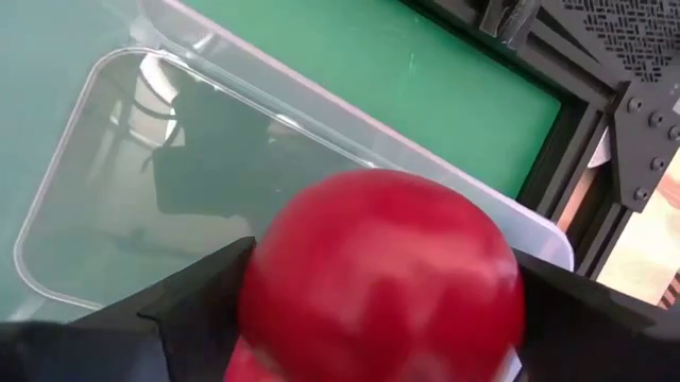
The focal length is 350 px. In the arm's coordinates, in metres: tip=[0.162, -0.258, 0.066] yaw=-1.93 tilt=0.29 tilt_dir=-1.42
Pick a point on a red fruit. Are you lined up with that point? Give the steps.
Red fruit: pixel (384, 298)
Spot straight below the gripper: (374, 251)
Gap right in the image: about -0.012 m, ignoring height (the point only appears right of the landing spot because of the viewpoint)
Gap up in the image: about 0.007 m, ignoring height (the point only appears below the landing spot because of the viewpoint)
Image right, in the arm's axes = (cos(yaw), sin(yaw)) = (cos(-1.93), sin(-1.93)) = (-0.352, -0.936)
Image up, in the arm's axes = (-sin(yaw), cos(yaw)) = (0.936, -0.352)
Move = gap right * image right + gap up * image up = -0.012 * (-0.352, -0.936) + 0.007 * (0.936, -0.352) = (0.011, 0.009) m
Target = tip + move = (0.162, -0.258) + (0.011, 0.009) = (0.173, -0.249) m
Distance to move = sqrt(0.011^2 + 0.009^2) = 0.014 m
Lined up (within 0.02 m)? 0.014 < 0.02, so yes
